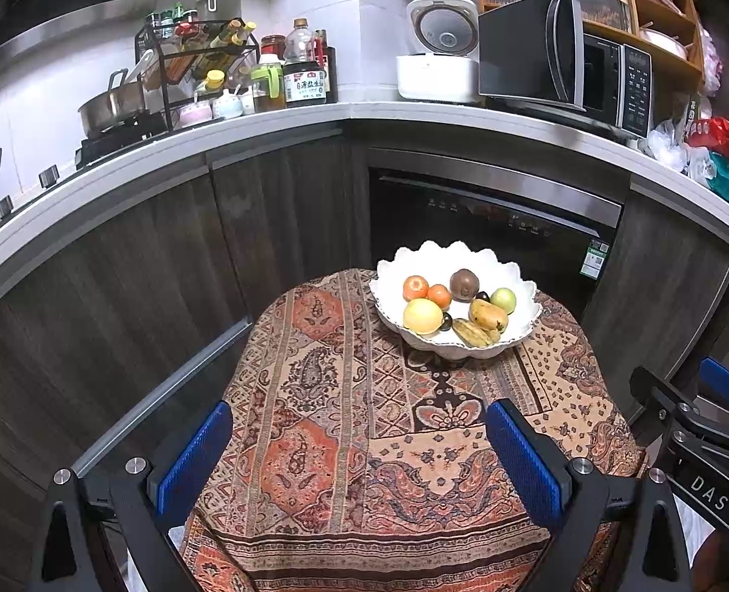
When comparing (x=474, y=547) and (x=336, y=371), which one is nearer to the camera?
(x=474, y=547)

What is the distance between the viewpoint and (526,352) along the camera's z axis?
0.45 metres

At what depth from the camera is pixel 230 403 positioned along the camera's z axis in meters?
0.39

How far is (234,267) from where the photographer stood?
55.2 cm

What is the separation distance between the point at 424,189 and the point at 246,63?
2.423 ft

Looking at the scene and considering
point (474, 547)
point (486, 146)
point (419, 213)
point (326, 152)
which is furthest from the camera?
point (419, 213)

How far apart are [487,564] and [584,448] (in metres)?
0.20

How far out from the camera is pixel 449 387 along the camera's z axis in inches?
16.14

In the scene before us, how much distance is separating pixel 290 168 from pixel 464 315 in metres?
0.45

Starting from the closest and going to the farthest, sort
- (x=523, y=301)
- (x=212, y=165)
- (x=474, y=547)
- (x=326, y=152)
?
1. (x=474, y=547)
2. (x=212, y=165)
3. (x=523, y=301)
4. (x=326, y=152)

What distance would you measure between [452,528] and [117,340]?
53.4 centimetres

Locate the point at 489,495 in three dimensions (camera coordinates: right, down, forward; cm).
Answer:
(14.3, 22.3, 27.5)

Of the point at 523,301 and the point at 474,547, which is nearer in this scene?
the point at 474,547

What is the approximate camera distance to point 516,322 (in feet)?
1.55

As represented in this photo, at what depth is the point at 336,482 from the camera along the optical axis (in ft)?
0.99

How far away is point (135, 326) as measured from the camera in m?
0.40

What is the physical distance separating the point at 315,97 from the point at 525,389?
754mm

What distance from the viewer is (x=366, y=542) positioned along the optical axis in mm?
241

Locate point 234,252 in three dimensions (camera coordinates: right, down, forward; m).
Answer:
(-0.243, -0.084, 0.541)

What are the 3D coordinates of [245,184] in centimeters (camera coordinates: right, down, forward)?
(-21.5, -20.4, 50.7)

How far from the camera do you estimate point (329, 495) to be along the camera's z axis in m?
0.29

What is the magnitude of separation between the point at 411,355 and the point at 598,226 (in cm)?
46.5

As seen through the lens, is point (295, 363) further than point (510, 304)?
No
